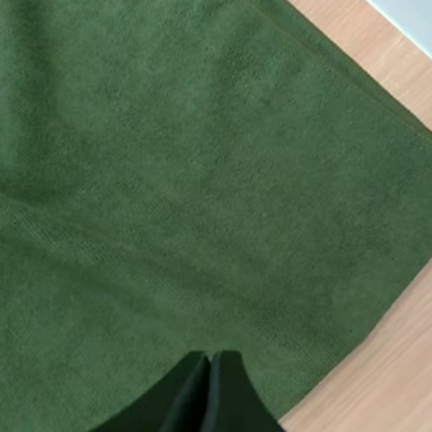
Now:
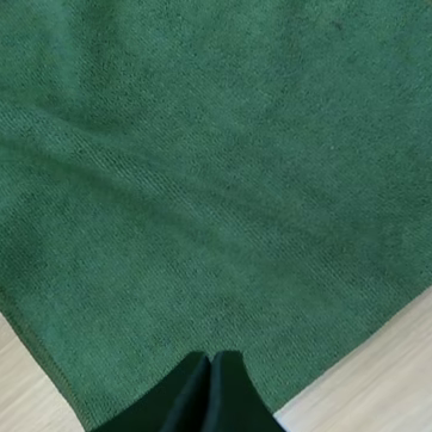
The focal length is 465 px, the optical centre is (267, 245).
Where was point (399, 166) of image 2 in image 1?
[326, 231]
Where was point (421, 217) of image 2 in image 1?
[349, 279]
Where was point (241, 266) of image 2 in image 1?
[178, 332]
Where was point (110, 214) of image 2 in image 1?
[46, 283]
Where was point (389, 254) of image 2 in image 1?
[320, 315]
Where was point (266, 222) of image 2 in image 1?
[202, 287]
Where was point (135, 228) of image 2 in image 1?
[71, 297]
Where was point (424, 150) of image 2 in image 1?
[349, 216]
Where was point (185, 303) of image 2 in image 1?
[122, 371]
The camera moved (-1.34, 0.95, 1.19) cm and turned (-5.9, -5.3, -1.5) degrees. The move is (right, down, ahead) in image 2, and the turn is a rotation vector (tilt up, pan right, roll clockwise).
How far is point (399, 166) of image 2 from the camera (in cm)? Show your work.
Match in image 1: (326, 231)
Lens distortion: small
With the camera's turn undone = (326, 231) rotated by (5.9, 5.3, 1.5) degrees = (372, 184)
Disparity in x = 372 − 399 = -27 px
Pixels from centre = 372 − 267 = 105 px
Depth = (focal length × move right − pixels from centre × move ahead) ÷ disparity = (465 × (-1.34) − 105 × 1.19) ÷ (-27) = (-623.1 − 124.95) ÷ (-27) = -748.05 ÷ (-27) = 27.7 cm
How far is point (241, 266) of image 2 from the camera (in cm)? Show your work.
Match in image 1: (178, 332)
Lens distortion: small
With the camera's turn undone = (178, 332) rotated by (5.9, 5.3, 1.5) degrees = (221, 281)
Disparity in x = 221 − 241 = -20 px
Pixels from centre = 221 − 267 = -46 px
Depth = (focal length × move right − pixels from centre × move ahead) ÷ disparity = (465 × (-1.34) − (-46) × 1.19) ÷ (-20) = (-623.1 − (-54.74)) ÷ (-20) = -568.36 ÷ (-20) = 28.4 cm
